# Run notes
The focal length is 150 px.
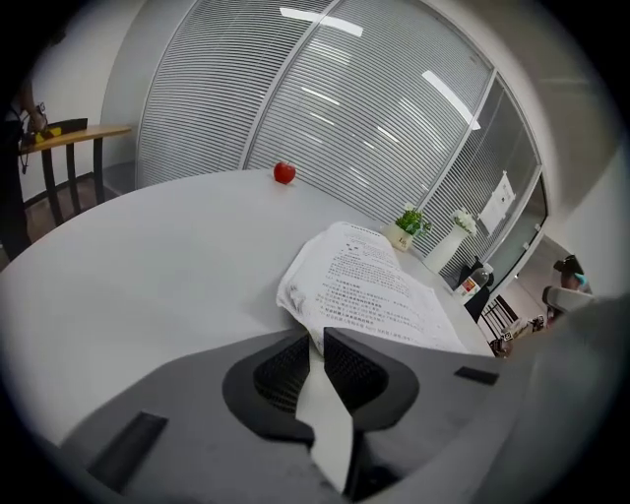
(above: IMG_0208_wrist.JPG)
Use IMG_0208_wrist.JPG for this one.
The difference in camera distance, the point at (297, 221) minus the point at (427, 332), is 12.3 cm.
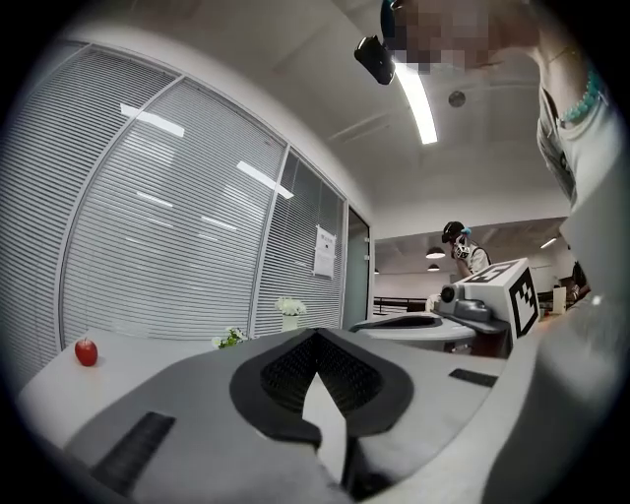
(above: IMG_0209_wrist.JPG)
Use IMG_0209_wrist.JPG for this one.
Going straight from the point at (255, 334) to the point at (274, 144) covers 158.7 cm.
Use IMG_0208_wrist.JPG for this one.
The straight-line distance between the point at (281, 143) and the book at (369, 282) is 90.7 cm.
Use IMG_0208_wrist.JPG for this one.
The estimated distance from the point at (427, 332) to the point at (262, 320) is 23.0 cm.
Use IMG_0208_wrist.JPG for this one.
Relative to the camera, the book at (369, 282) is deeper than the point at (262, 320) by 4.8 cm.
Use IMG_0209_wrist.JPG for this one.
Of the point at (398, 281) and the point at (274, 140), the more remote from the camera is the point at (398, 281).
